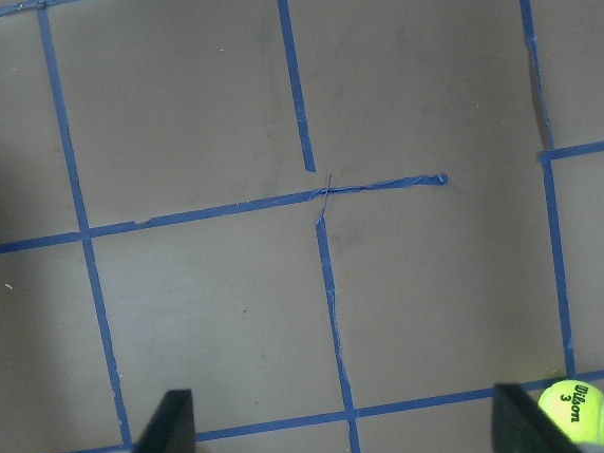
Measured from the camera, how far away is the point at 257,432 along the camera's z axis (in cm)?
53.3

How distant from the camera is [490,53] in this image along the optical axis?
0.486m

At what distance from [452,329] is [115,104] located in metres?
0.420

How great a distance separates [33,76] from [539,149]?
519 millimetres

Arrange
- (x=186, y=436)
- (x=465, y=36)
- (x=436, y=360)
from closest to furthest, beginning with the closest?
(x=186, y=436), (x=465, y=36), (x=436, y=360)

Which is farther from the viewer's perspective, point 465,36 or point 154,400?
point 154,400

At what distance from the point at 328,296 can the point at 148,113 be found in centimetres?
26.4

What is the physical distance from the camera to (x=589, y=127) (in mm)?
491

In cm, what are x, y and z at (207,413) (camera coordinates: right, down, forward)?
(-10.2, 20.2, 53.2)

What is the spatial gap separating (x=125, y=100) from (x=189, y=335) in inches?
9.93

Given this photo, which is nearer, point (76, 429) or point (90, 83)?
point (90, 83)

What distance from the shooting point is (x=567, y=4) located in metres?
0.479

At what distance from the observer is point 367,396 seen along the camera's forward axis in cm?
52.6

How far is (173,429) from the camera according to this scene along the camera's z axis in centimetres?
12.5

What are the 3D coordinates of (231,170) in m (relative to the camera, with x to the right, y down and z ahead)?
(-0.072, -0.058, 0.503)

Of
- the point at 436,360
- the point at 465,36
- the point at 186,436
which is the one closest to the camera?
the point at 186,436

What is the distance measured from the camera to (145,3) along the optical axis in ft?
1.598

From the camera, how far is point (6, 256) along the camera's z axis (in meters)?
0.517

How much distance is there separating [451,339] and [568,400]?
11.9 cm

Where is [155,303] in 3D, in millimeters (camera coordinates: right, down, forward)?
(-155, 82, 520)

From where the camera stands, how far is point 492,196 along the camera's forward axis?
0.501m

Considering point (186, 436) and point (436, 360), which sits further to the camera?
point (436, 360)

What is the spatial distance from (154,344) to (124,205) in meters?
0.152
